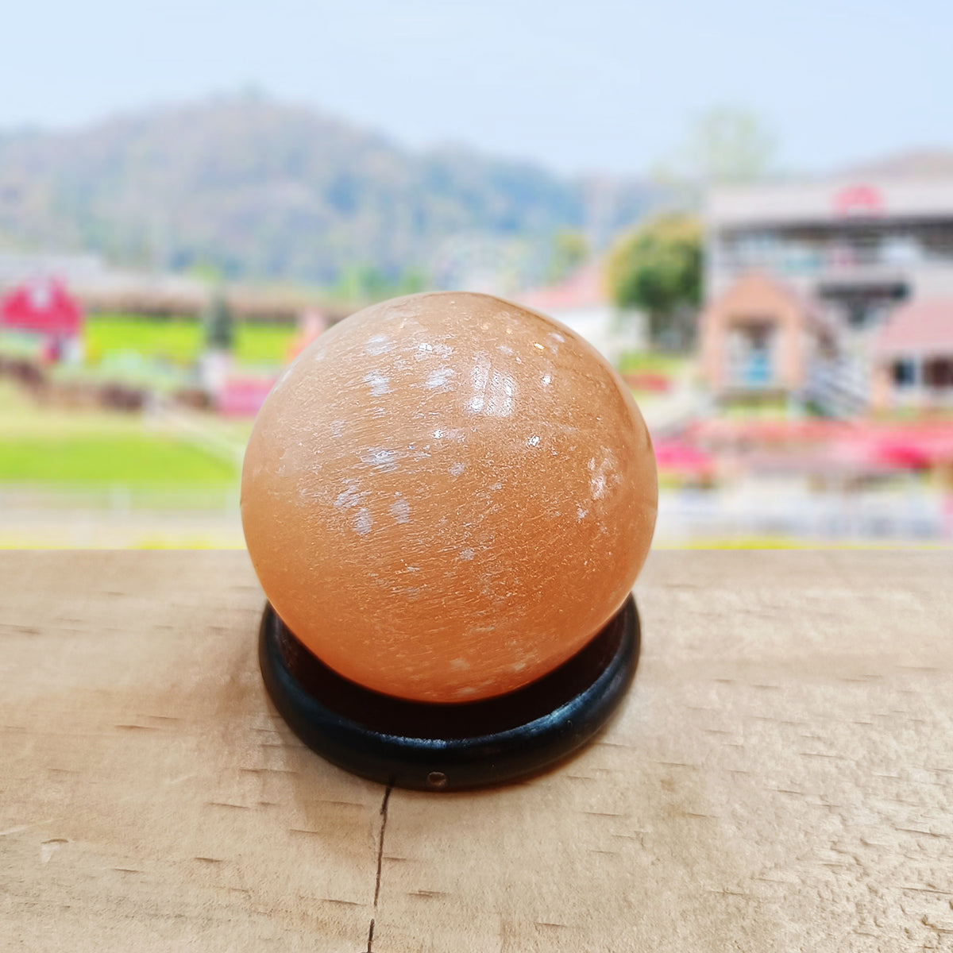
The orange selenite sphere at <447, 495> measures 64 mm across.
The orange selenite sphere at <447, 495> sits 194 mm from the camera.
